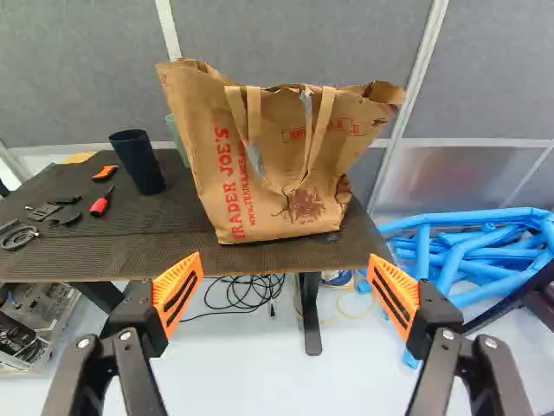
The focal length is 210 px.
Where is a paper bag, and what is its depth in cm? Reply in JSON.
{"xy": [286, 165], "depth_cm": 41.4}
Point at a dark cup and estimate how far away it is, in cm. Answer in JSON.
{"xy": [138, 163], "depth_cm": 54.4}
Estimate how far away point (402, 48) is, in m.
0.681
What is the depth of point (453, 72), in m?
0.721
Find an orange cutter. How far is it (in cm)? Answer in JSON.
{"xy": [106, 172], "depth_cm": 68.0}
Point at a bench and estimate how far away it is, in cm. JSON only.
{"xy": [78, 260], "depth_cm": 43.0}
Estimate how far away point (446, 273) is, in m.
0.961
